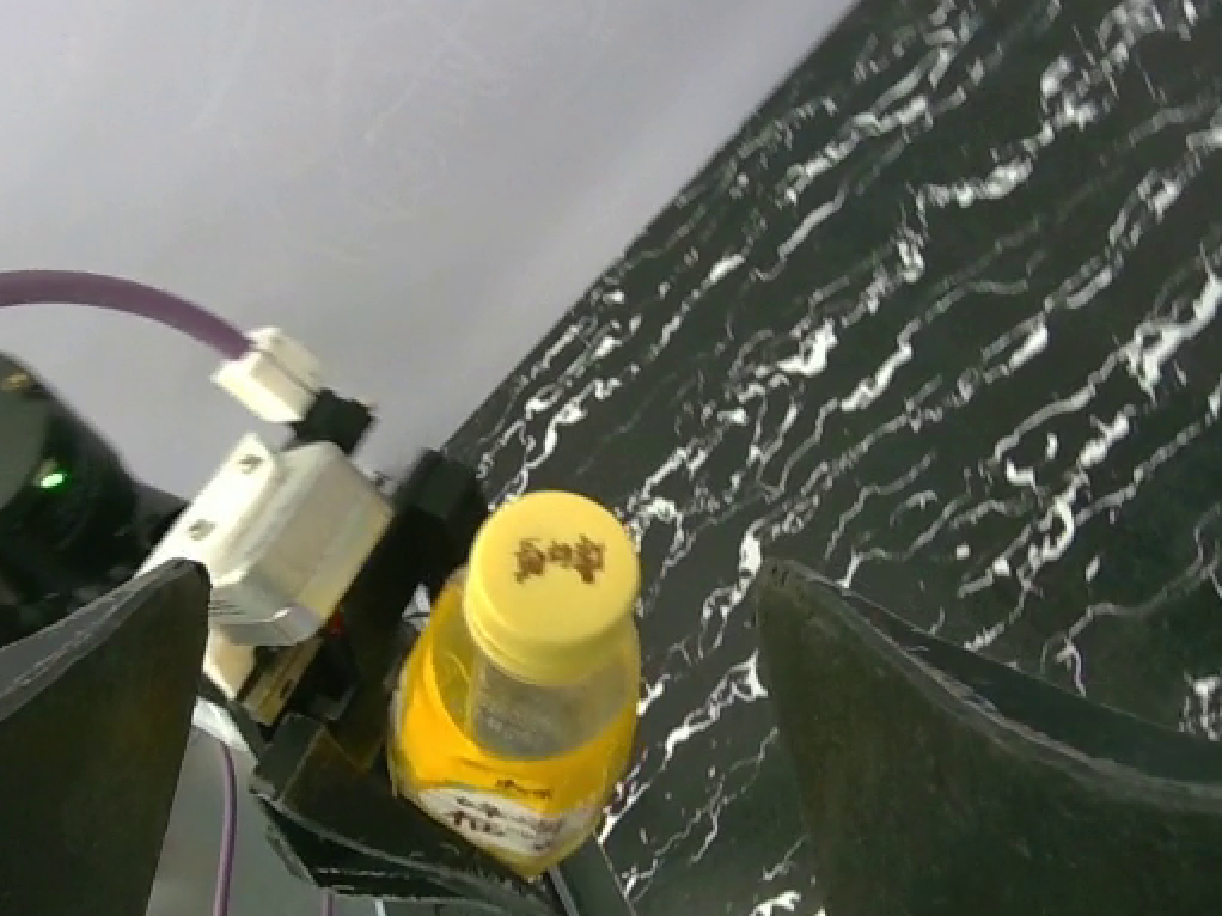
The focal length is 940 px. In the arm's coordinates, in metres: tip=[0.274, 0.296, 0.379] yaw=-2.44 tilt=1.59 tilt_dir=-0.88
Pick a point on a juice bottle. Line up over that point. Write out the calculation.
Juice bottle: pixel (522, 670)
Where the gripper would land: (567, 638)
Error right in the picture ≈ -0.015 m
Error up in the picture ≈ 0.002 m
Picture right, in the arm's axes = (cos(yaw), sin(yaw)) = (cos(-2.44), sin(-2.44)) = (-0.764, -0.645)
Picture up, in the arm's axes = (-sin(yaw), cos(yaw)) = (0.645, -0.764)
Move = error right * picture right + error up * picture up = -0.015 * (-0.764, -0.645) + 0.002 * (0.645, -0.764) = (0.013, 0.008) m
Target = tip + move = (0.274, 0.296) + (0.013, 0.008) = (0.287, 0.304) m
Distance to move = sqrt(0.013^2 + 0.008^2) = 0.015 m
Already lined up (within 0.02 m)? 0.015 < 0.02, so yes
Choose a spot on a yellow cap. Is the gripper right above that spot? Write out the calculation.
Yellow cap: pixel (553, 572)
Where the gripper would land: (567, 638)
Error right in the picture ≈ 0.000 m
Error up in the picture ≈ 0.012 m
Picture right, in the arm's axes = (cos(yaw), sin(yaw)) = (cos(-2.44), sin(-2.44)) = (-0.764, -0.645)
Picture up, in the arm's axes = (-sin(yaw), cos(yaw)) = (0.645, -0.764)
Move = error right * picture right + error up * picture up = 0.000 * (-0.764, -0.645) + 0.012 * (0.645, -0.764) = (0.008, -0.009) m
Target = tip + move = (0.274, 0.296) + (0.008, -0.009) = (0.282, 0.287) m
Distance to move = sqrt(0.008^2 + (-0.009)^2) = 0.012 m
Lined up (within 0.02 m)? 0.012 < 0.02, so yes
